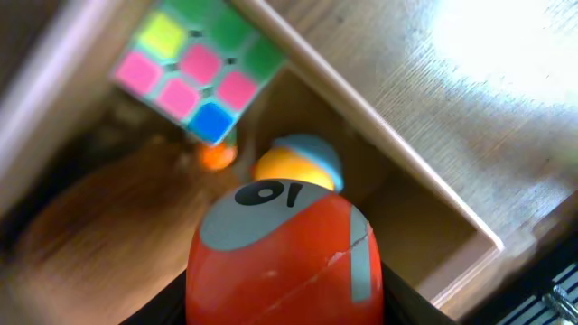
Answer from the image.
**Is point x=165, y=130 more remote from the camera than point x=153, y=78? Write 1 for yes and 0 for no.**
1

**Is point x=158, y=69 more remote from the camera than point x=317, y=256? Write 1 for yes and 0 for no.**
1

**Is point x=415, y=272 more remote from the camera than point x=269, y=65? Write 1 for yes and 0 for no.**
1

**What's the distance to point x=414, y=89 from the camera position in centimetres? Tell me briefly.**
The distance between the lens and point x=414, y=89 is 21.0 cm.

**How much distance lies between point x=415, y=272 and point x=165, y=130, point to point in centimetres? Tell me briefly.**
The 3D distance between point x=415, y=272 and point x=165, y=130 comes to 17.4 cm.

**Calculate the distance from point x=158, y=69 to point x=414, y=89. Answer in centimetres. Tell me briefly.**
The real-world distance between point x=158, y=69 and point x=414, y=89 is approximately 16.9 cm.

